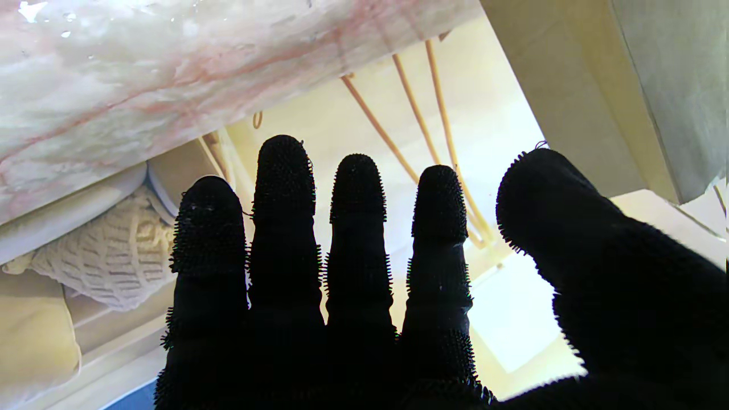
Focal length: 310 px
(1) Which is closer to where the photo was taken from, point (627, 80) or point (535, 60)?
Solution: point (627, 80)
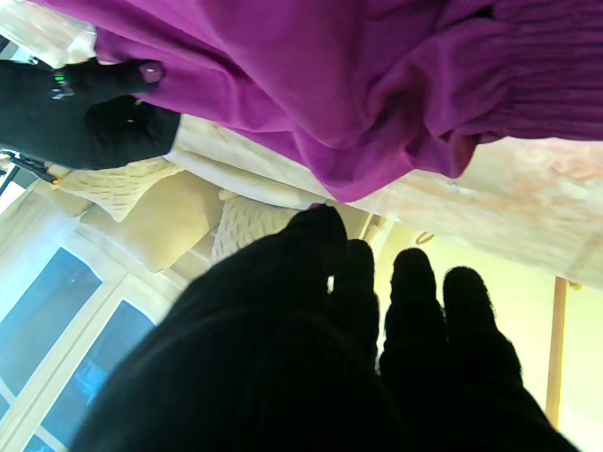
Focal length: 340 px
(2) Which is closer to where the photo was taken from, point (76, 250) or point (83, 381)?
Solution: point (83, 381)
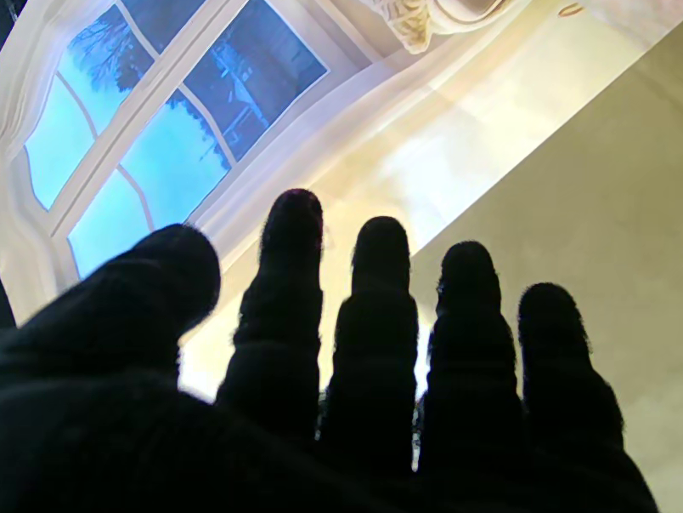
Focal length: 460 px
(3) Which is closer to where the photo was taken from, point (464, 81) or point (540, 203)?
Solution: point (540, 203)
